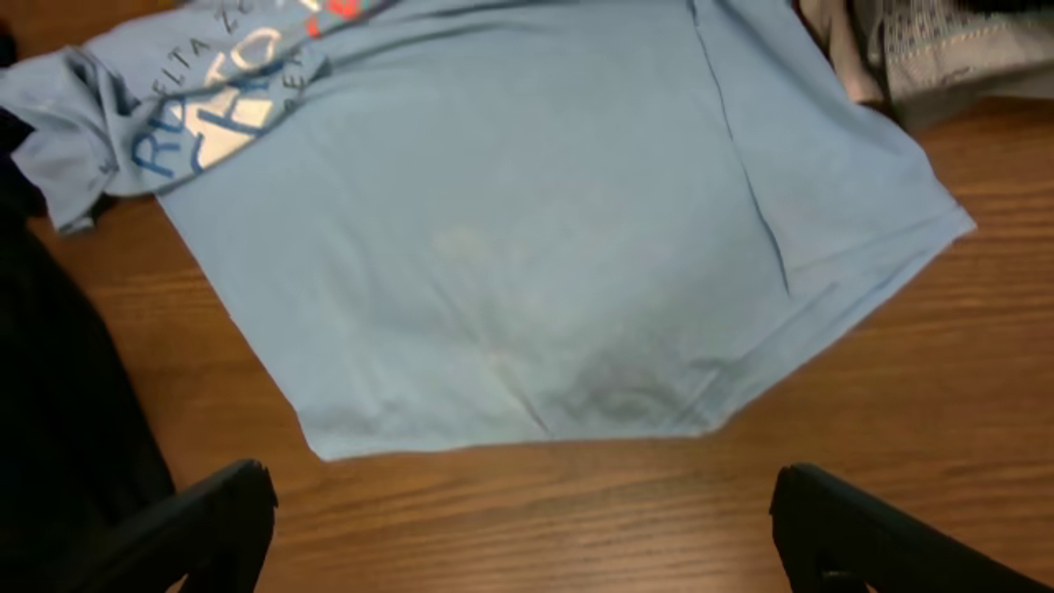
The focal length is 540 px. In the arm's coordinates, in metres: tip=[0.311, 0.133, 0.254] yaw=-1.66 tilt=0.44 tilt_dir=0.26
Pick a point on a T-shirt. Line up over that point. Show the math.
T-shirt: at (557, 211)
Where the gripper would land: (587, 341)
Gap right in the image ≈ -0.021 m
Gap up in the image ≈ 0.085 m
Image right, in the arm's axes = (cos(yaw), sin(yaw)) = (cos(-1.66), sin(-1.66)) = (-0.089, -0.996)
Image up, in the arm's axes = (-sin(yaw), cos(yaw)) = (0.996, -0.089)
Move = gap right × image right + gap up × image up = -0.021 × (-0.089, -0.996) + 0.085 × (0.996, -0.089) = (0.087, 0.013) m
Target = tip + move = (0.311, 0.133) + (0.087, 0.013) = (0.398, 0.146) m
Distance to move = √(0.087² + 0.013²) = 0.088 m
Already lined up (within 0.02 m)? 0.088 ≥ 0.02, so no
